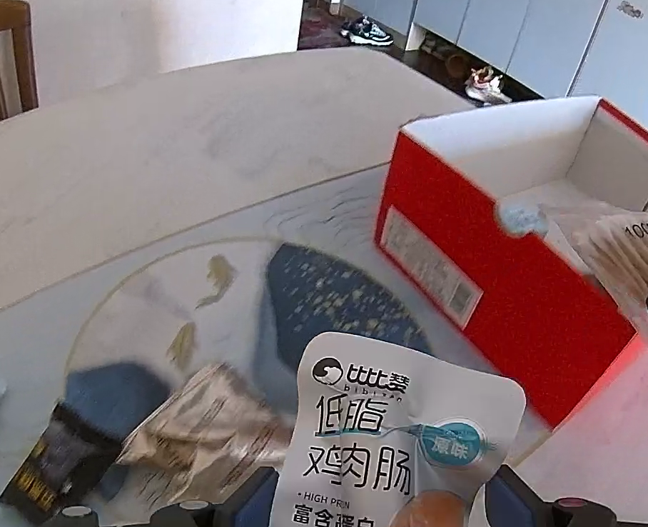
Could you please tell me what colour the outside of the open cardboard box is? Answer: The outside of the open box is red.
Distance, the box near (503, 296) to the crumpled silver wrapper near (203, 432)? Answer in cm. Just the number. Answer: 19.7
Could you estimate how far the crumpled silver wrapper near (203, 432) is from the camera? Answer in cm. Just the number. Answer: 26.5
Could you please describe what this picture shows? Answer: A gripper is at a white packet with Chinese writing above a table that also holds an open red box, a crumpled wrapper and a small dark packet, with shoes on the floor in the background.
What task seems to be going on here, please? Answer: The gripper seems to be picking up or moving a white food packet over the table.
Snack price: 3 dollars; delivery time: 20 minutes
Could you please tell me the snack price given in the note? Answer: The snack price given is 3 dollars.
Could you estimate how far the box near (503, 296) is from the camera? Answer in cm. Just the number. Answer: 32.7
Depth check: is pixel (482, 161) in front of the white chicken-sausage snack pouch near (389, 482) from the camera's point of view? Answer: no
